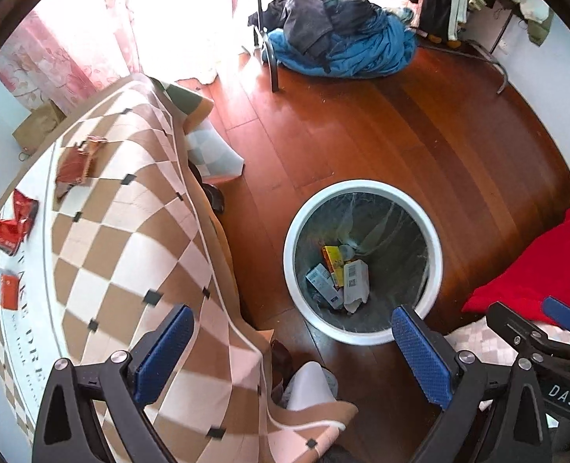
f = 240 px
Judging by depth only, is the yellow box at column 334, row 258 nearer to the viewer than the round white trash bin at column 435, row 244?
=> nope
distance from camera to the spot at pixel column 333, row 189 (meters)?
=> 0.360 meters
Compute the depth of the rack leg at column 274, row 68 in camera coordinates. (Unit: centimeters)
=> 68.5 centimeters
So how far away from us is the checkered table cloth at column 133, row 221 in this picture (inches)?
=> 7.6 inches
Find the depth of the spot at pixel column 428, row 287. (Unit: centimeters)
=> 31.8 centimeters
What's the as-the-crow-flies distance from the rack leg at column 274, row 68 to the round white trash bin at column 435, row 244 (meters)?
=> 0.729 meters
